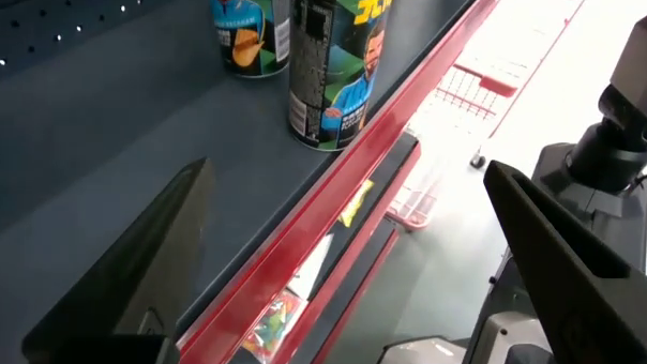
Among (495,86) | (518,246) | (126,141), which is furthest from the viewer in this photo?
(495,86)

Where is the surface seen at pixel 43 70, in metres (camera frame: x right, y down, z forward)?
(-0.267, -0.106, 0.335)

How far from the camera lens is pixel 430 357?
2.931ft

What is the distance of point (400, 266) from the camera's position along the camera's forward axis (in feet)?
4.295

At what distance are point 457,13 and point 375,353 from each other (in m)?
1.020

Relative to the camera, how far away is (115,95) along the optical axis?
0.319 meters

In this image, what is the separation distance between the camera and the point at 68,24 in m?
0.344

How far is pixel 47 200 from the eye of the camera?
24.6cm

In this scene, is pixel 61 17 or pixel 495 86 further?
pixel 495 86

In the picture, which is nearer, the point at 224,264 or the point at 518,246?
the point at 518,246

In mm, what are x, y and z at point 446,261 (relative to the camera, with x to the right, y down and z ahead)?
(467, 308, 1342)

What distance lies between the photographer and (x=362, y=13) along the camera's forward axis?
21.7 cm

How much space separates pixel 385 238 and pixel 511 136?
3.331 feet

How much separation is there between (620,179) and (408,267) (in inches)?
35.38

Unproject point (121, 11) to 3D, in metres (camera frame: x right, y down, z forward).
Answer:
(-0.218, -0.184, 0.381)

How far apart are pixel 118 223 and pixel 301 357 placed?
80.8 centimetres

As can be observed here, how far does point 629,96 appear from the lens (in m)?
0.409

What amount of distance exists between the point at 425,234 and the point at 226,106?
121.9cm

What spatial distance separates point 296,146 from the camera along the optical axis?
0.975 feet

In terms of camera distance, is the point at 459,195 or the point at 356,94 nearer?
the point at 356,94

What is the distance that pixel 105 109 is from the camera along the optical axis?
1.007 ft

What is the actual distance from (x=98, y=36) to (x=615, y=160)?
64.8cm

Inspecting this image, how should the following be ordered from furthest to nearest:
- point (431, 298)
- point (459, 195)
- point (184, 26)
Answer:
1. point (459, 195)
2. point (431, 298)
3. point (184, 26)
